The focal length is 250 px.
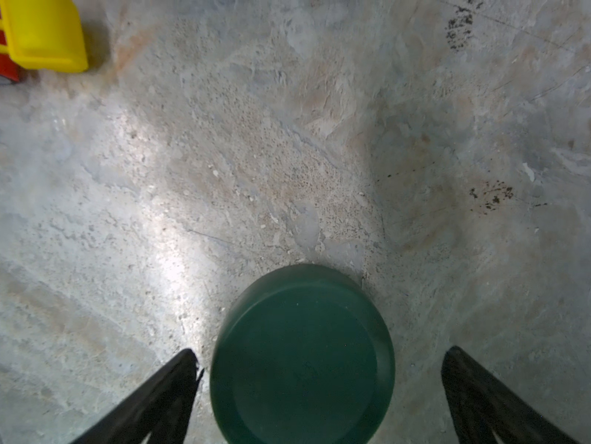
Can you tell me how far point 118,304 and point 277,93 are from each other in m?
0.119

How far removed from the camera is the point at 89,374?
0.122m

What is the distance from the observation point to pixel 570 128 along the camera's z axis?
13.3cm

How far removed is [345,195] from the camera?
127 mm

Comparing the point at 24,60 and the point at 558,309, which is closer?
the point at 24,60

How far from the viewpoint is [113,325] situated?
0.401 ft

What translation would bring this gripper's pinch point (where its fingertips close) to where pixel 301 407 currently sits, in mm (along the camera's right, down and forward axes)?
(-5, 23, 10)

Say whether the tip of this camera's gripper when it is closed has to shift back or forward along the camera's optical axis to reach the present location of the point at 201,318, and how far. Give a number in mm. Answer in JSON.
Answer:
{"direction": "forward", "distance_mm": 30}

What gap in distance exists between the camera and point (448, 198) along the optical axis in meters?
0.131

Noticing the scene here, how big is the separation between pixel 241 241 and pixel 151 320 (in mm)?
54

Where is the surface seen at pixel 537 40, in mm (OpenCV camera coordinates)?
(139, -97, 130)

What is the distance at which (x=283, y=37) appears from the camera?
4.79 inches

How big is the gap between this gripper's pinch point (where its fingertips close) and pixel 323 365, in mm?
12

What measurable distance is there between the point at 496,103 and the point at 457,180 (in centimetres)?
4.6

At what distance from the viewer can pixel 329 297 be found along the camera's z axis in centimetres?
10.3

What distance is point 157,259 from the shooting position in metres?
0.122

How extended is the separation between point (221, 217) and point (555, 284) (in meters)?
0.196

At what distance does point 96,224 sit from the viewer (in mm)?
120

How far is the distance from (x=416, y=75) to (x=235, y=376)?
0.159 meters

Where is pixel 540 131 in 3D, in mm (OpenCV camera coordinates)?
(143, -49, 132)

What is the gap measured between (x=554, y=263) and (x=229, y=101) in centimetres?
20.2

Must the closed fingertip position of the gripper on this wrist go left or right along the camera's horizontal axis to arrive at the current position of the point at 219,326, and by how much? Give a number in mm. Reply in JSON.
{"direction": "left", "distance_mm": 45}

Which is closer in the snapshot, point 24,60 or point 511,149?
point 24,60

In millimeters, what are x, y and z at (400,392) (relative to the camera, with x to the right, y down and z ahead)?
(58, 88, 134)

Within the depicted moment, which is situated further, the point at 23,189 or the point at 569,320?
the point at 569,320
